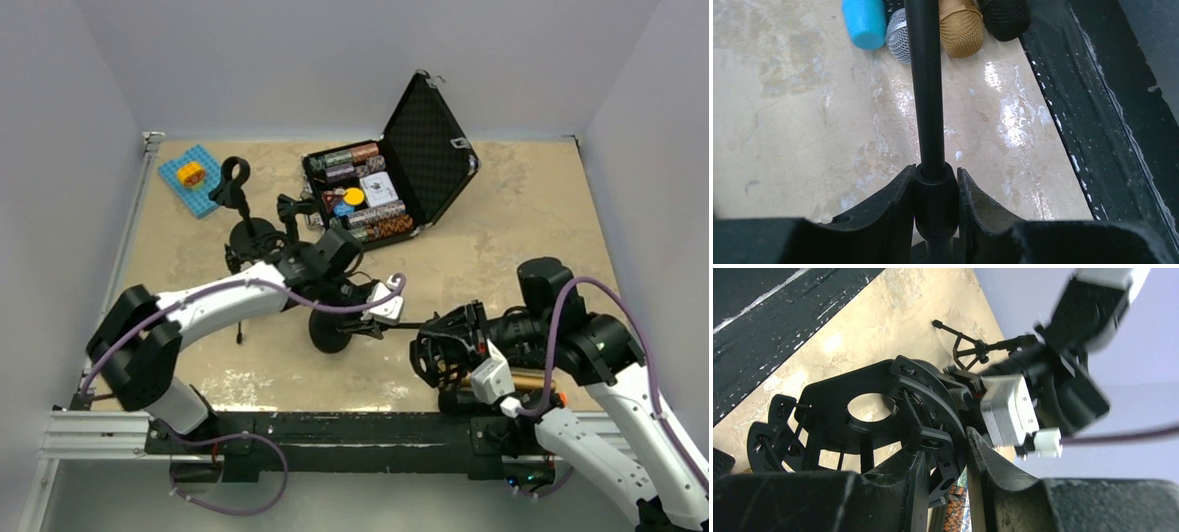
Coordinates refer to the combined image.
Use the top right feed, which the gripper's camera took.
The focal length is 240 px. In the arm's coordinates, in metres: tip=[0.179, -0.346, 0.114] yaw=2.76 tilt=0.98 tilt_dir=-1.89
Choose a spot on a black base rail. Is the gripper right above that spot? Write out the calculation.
Black base rail: pixel (1098, 110)
Going straight down, the gripper lands at: (937, 172)
Offset right in the picture ≈ 0.156 m
Offset up in the picture ≈ 0.063 m
Picture right, in the arm's axes = (cos(yaw), sin(yaw)) = (cos(2.76), sin(2.76)) = (-0.928, 0.372)
Picture up, in the arm's axes = (-sin(yaw), cos(yaw)) = (-0.372, -0.928)
Move = offset right × picture right + offset up × picture up = 0.156 × (-0.928, 0.372) + 0.063 × (-0.372, -0.928) = (-0.168, 0.000) m
Target = tip + move = (0.179, -0.346) + (-0.168, 0.000) = (0.011, -0.346) m
Distance to move = √((-0.168)² + 0.000²) = 0.168 m
Lined up (within 0.02 m)? 0.168 ≥ 0.02, so no
